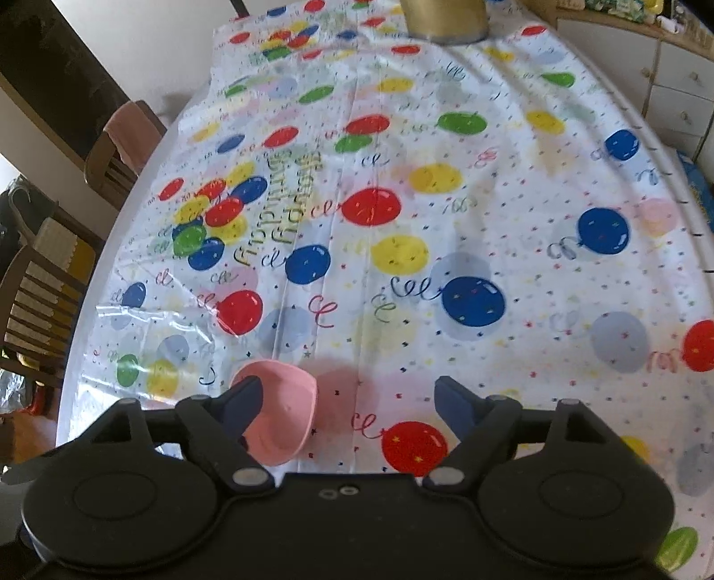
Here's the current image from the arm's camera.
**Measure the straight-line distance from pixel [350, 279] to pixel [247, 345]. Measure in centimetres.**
roughly 10.0 centimeters

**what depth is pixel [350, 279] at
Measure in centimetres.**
25.8 centimeters.

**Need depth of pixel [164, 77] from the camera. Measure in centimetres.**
Estimated at 80.5 centimeters.

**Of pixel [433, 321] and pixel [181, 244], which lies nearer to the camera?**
Pixel [433, 321], by the look of it.

